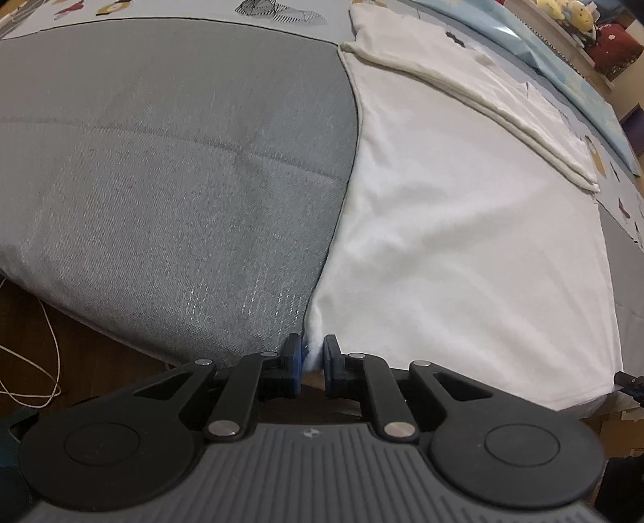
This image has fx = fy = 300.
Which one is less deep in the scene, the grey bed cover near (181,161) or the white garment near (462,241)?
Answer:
The grey bed cover
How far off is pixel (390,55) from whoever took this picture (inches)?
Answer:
11.3 in
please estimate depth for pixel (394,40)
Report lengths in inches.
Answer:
12.2 in
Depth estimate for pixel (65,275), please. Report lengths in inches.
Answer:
5.9 in
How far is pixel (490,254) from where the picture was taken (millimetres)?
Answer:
230 mm
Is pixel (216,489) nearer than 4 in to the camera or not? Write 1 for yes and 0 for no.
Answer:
1
